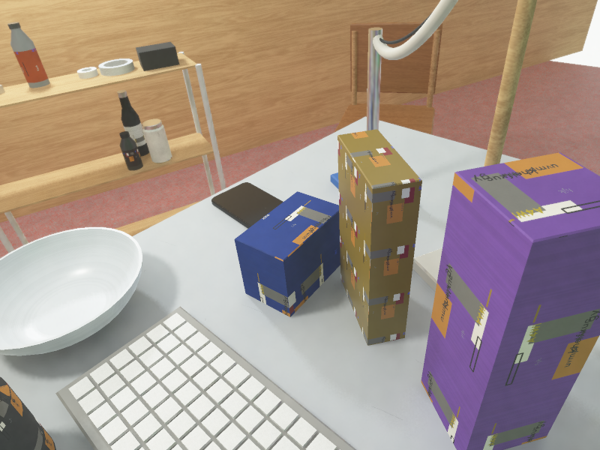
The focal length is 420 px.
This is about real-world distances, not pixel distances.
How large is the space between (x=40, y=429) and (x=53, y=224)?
2.353m

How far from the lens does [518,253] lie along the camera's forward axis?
0.201m

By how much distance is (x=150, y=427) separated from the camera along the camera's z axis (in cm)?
33.1

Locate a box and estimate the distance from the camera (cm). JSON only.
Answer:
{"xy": [376, 232], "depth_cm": 32.1}

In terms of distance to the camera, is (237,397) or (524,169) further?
(237,397)

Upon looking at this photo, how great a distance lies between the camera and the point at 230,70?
2.612 m

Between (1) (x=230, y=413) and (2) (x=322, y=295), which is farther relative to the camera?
(2) (x=322, y=295)

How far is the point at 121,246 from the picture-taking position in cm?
49.5

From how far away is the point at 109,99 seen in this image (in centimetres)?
236.4

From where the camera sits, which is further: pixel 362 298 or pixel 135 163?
pixel 135 163

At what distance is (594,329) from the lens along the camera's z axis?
0.803 feet

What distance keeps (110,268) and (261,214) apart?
0.197m

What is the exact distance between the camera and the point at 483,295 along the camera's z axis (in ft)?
0.782

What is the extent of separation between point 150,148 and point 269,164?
1.327 m

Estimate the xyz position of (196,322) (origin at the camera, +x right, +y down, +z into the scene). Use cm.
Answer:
(-10.2, 9.7, 41.9)

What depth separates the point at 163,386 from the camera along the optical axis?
0.363 m

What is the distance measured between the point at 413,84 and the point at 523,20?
1915 millimetres

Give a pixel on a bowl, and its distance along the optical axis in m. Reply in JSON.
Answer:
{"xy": [65, 288], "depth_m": 0.489}

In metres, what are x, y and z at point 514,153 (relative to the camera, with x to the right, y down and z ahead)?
(1.330, -0.443, 2.623)
